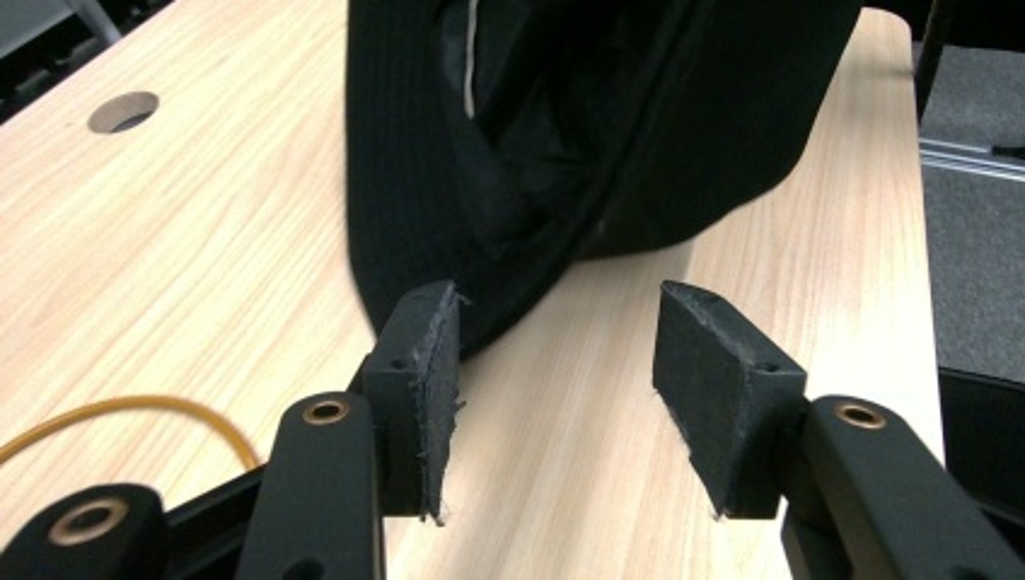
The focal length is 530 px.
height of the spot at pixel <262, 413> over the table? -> Approx. 0 millimetres
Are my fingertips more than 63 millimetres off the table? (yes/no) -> Yes
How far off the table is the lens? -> Approx. 215 millimetres
